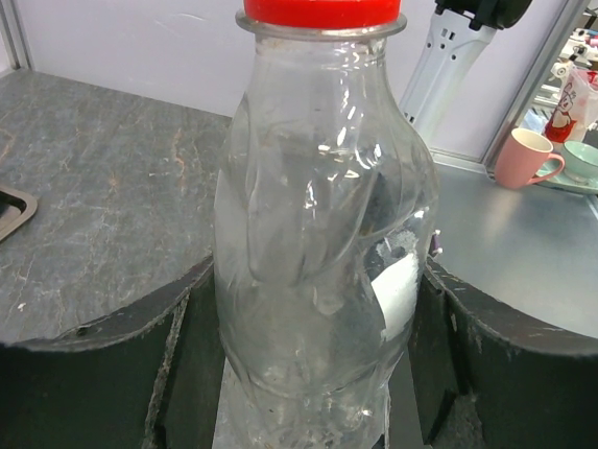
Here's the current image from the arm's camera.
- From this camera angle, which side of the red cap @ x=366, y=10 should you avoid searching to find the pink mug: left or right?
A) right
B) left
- B) left
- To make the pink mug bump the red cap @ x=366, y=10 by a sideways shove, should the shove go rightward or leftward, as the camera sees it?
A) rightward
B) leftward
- B) leftward
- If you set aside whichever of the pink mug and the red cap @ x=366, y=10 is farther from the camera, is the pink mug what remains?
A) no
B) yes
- A) no
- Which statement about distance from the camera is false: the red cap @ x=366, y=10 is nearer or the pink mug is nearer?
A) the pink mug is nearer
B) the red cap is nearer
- A) the pink mug is nearer
